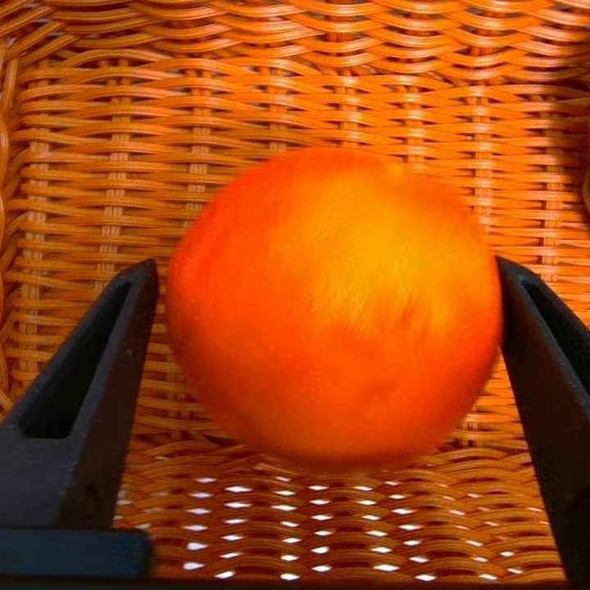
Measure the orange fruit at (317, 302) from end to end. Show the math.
True span ≈ 6.5 cm
Edge pixels: (177, 249), (490, 369)
Span in pixels = √((490 − 177)² + (369 − 249)²) = 335 px
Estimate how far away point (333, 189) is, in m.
0.098
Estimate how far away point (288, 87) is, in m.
0.164
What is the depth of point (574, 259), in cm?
16.9
